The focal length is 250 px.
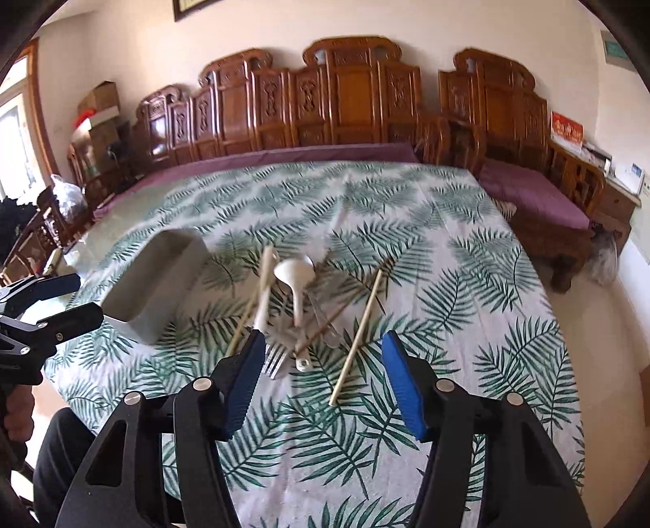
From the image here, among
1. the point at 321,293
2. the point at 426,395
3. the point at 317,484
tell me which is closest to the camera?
the point at 426,395

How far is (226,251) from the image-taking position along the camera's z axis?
0.419m

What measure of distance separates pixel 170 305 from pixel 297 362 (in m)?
0.210

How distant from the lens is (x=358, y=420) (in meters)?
0.207

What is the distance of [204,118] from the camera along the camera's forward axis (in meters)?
1.250

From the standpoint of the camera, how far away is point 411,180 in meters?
0.567

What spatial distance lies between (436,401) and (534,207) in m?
0.960

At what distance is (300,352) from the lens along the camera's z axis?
262mm

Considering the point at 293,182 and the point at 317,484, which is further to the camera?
the point at 293,182

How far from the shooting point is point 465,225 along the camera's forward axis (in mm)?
414

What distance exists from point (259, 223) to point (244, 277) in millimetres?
146

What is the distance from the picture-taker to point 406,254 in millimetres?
368

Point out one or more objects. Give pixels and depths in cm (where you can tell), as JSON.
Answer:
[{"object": "grey rectangular tray", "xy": [159, 284]}, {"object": "metal fork", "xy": [274, 360], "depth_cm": 26.3}, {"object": "leaf-print cloth", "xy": [447, 264], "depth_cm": 34.4}, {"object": "white ceramic spoon", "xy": [295, 276], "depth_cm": 31.6}]

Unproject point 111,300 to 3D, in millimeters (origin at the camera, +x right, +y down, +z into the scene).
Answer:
(-343, 42, 296)

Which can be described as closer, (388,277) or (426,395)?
(426,395)

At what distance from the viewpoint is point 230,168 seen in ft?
3.673

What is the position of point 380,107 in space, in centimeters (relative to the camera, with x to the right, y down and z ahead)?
(29.1, -85.8, 105.8)

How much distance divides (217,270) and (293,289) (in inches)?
6.23
